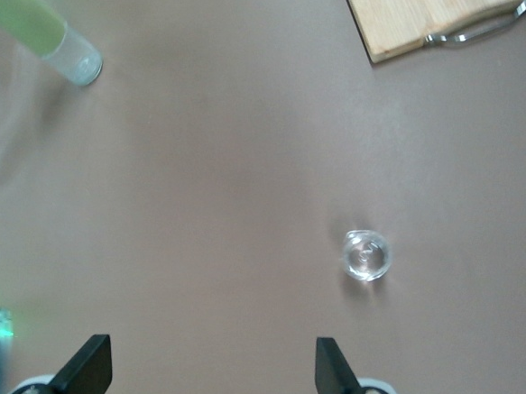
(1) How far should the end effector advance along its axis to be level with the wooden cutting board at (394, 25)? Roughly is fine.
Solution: 29cm
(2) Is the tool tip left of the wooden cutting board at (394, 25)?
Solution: yes
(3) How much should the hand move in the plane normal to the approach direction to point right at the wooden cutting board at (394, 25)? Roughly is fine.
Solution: right 20cm / up 26cm
